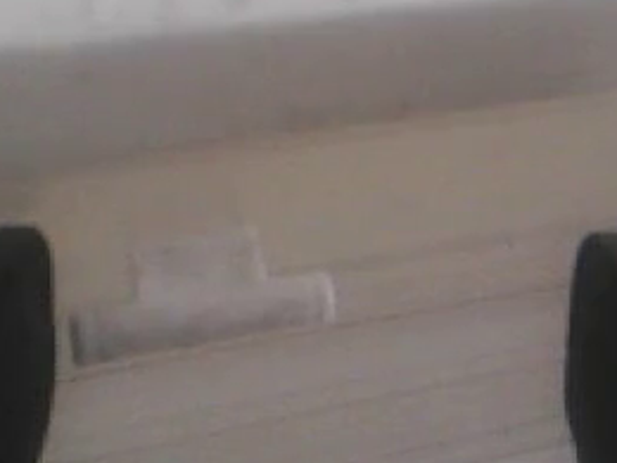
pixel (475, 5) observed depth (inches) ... 3.4
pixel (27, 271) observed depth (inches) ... 4.3
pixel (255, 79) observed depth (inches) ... 3.4
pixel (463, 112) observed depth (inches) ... 4.3
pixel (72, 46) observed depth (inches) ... 3.1
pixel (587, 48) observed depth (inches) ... 3.8
